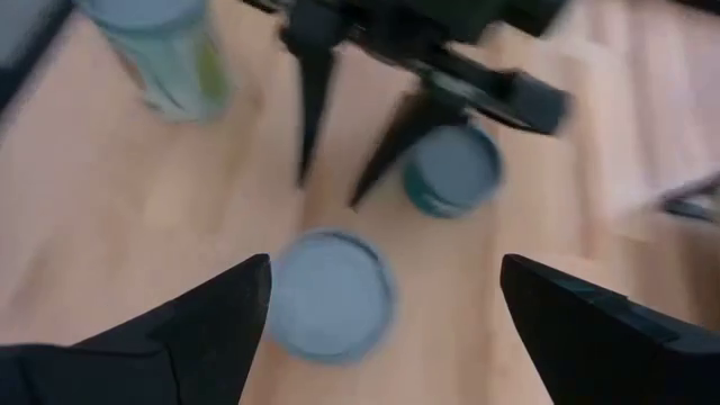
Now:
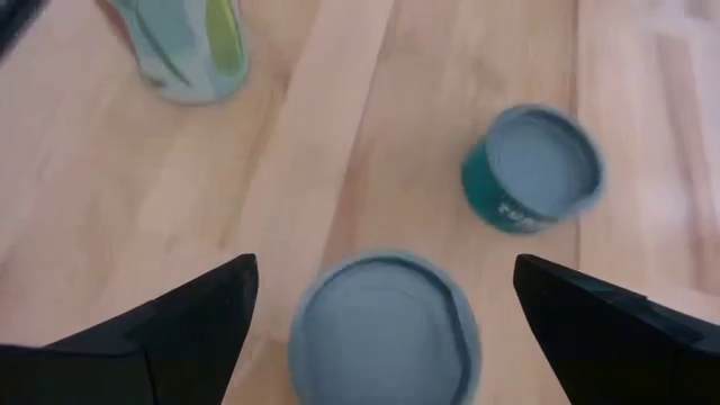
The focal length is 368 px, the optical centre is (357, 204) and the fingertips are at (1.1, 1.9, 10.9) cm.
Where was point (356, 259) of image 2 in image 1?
[305, 234]
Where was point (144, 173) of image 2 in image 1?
[147, 179]
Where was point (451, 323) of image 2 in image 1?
[377, 279]
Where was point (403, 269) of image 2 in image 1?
[343, 242]
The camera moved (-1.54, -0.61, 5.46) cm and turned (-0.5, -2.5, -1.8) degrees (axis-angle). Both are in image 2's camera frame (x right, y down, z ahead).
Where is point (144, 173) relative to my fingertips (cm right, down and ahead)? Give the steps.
In image 1: (147, 179)
Lens distortion: small
Corrected for the turn = (147, 179) rotated by (0.5, 2.5, 1.8) degrees = (169, 170)
Disparity in x = 169 - 144 = 25 px
Pixels from centre = 169 - 357 = -188 px
Depth = (focal length * move right - pixels from centre * move ahead) / disparity = (368 * (-1.54) - (-188) * 5.46) / 25 = (-566.72 - (-1026.48)) / 25 = 459.76 / 25 = 18.4 cm
Right of the camera = (x - centre x) * depth / focal length = (144 - 357) * 18.4 / 368 = -10.7 cm
Down from the camera = (y - centre y) * depth / focal length = (173 - 204) * 18.4 / 368 = -1.6 cm
Offset = (right, down, depth) - fingertips = (-10.7, -1.6, 18.4) - (1.1, 1.9, 10.9) = (-11.8, -3.5, 7.5) cm
Is that point where the fingertips would close? no
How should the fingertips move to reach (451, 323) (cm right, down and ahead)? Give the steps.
In image 1: (377, 279)
Lens distortion: small
Corrected for the turn = (377, 279) rotated by (0.5, 2.5, 1.8) degrees = (391, 277)
Disparity in x = 391 - 451 = -60 px
Pixels from centre = 391 - 357 = 34 px
Depth = (focal length * move right - pixels from centre * move ahead) / disparity = (368 * (-1.54) - 34 * 5.46) / (-60) = (-566.72 - 185.64) / (-60) = -752.36 / (-60) = 12.5 cm
Right of the camera = (x - centre x) * depth / focal length = (451 - 357) * 12.5 / 368 = 3.2 cm
Down from the camera = (y - centre y) * depth / focal length = (323 - 204) * 12.5 / 368 = 4.0 cm
Offset = (right, down, depth) - fingertips = (3.2, 4.0, 12.5) - (1.1, 1.9, 10.9) = (2.1, 2.1, 1.6) cm
Is that point where the fingertips would close? no
